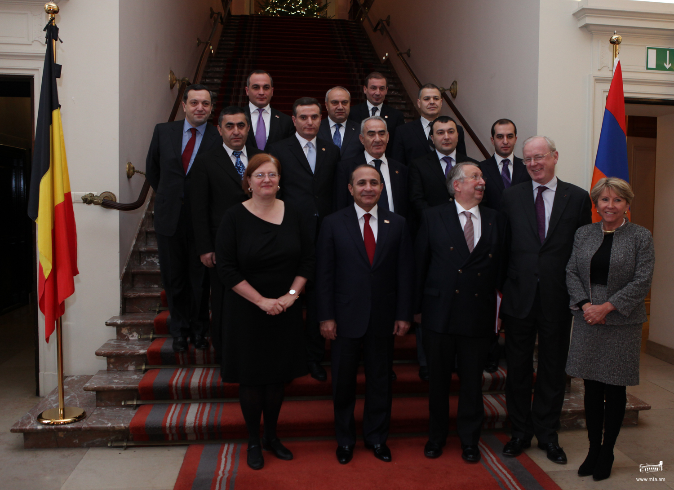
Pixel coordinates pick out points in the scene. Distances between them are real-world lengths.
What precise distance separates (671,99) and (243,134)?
3418 mm

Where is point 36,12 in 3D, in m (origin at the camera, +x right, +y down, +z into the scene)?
(-2.19, -1.69, 3.83)

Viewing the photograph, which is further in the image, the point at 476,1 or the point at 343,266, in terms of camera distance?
the point at 476,1

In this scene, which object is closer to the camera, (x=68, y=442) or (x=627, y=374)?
(x=627, y=374)

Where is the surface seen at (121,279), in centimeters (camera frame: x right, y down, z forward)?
(-166, 26, 404)

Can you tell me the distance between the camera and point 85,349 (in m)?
3.96

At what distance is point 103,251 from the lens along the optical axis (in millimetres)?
3961

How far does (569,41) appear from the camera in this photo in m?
3.99

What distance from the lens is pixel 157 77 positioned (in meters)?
5.09

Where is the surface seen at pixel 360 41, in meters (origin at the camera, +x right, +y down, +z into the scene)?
(0.47, -4.04, 10.44)

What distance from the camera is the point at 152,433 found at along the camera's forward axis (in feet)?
10.1

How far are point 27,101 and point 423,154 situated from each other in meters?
6.68

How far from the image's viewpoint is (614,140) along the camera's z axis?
3684 mm

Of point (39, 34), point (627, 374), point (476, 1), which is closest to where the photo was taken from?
point (627, 374)

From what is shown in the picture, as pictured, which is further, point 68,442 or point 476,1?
point 476,1

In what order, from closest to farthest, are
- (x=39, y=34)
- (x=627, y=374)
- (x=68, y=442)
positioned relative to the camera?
(x=627, y=374)
(x=68, y=442)
(x=39, y=34)

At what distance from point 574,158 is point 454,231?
1844 mm

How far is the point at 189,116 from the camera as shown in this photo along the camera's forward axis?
337 cm

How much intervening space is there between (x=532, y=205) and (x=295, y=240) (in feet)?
4.32

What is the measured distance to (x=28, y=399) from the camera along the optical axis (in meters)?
3.89

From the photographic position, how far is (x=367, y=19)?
33.3 feet

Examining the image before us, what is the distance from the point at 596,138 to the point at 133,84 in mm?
3703

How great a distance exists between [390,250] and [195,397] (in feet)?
5.27
